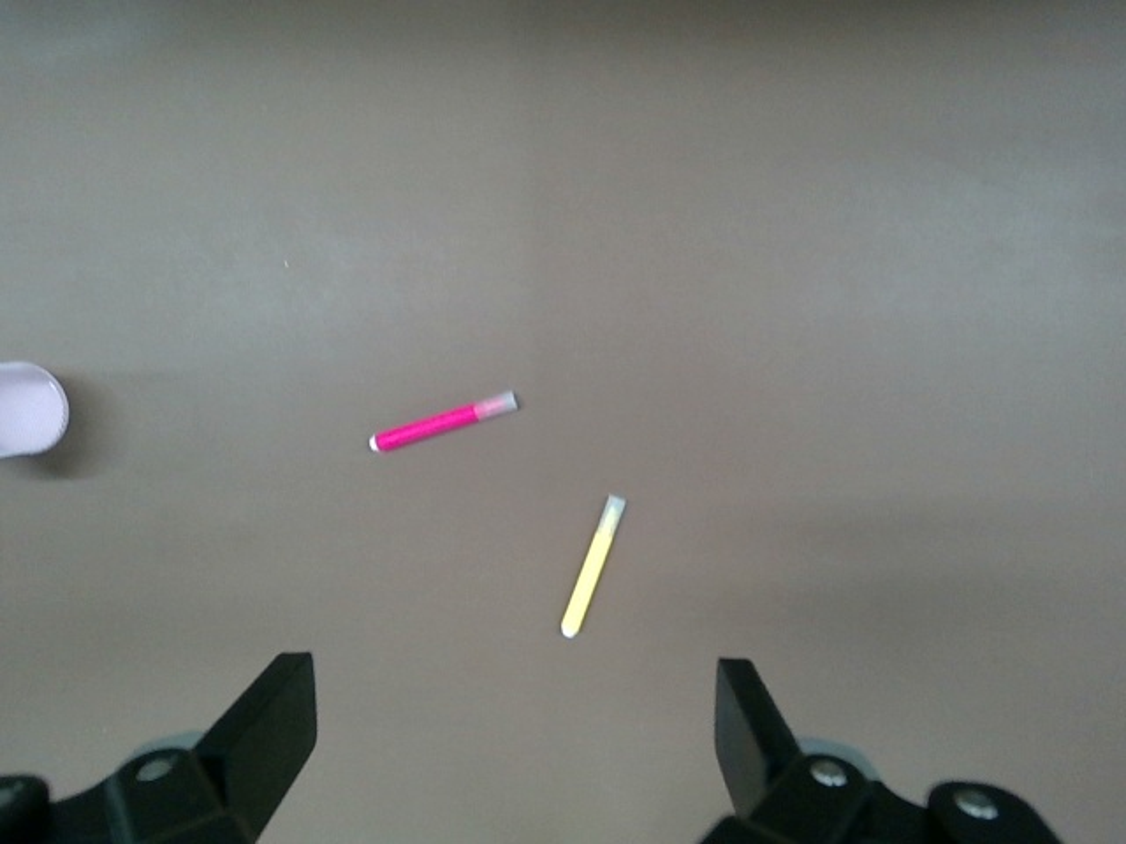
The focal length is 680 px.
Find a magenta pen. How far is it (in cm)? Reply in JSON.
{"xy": [498, 405], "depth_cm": 60.0}
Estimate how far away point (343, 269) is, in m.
0.594
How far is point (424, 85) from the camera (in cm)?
57.9
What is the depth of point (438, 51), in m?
0.577
